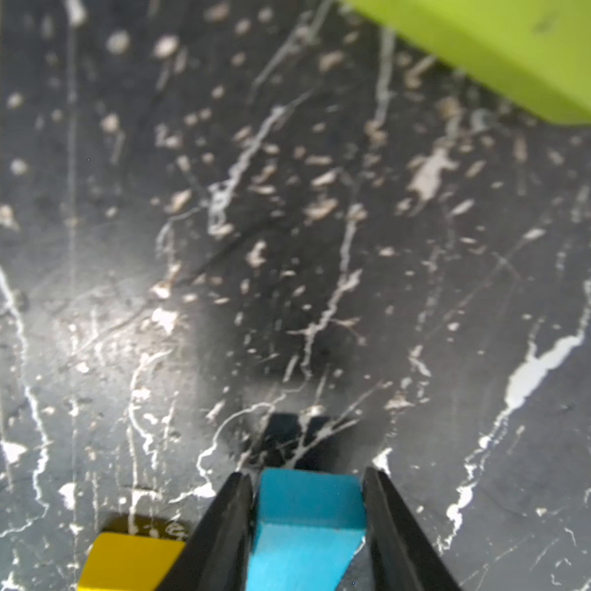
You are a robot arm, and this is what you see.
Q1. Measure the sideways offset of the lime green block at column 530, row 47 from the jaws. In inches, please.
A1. right by 1.3 in

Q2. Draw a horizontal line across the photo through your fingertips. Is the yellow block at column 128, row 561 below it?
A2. yes

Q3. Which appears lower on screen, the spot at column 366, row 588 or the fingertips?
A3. the spot at column 366, row 588

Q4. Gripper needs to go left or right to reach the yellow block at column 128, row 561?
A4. left

